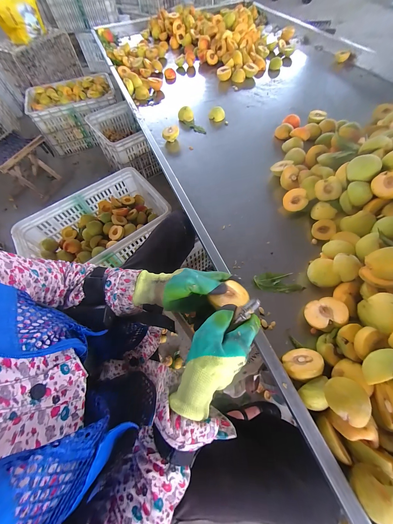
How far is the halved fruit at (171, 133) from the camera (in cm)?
69.5
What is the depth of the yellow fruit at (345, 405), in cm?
28.0
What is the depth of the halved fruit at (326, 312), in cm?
37.6
